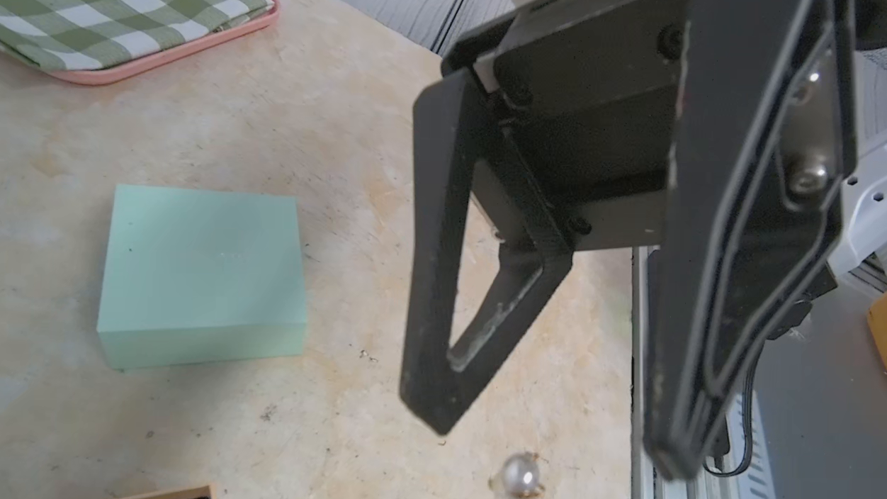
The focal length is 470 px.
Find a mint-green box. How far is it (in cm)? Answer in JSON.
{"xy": [201, 294], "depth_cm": 24.8}
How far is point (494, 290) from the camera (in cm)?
13.5
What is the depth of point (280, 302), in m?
0.265
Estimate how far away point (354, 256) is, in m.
0.349
